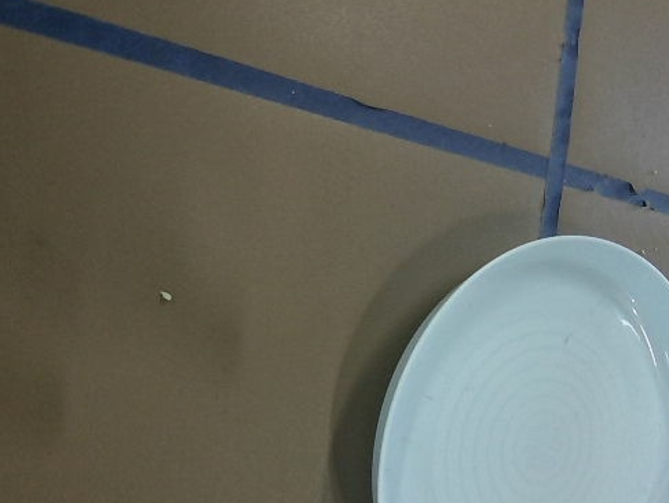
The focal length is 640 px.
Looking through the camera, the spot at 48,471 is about 20 cm away.
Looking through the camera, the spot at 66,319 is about 20 cm away.
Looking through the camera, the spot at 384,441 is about 23 cm away.
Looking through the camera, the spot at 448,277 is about 26 cm away.
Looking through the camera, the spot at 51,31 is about 20 cm away.
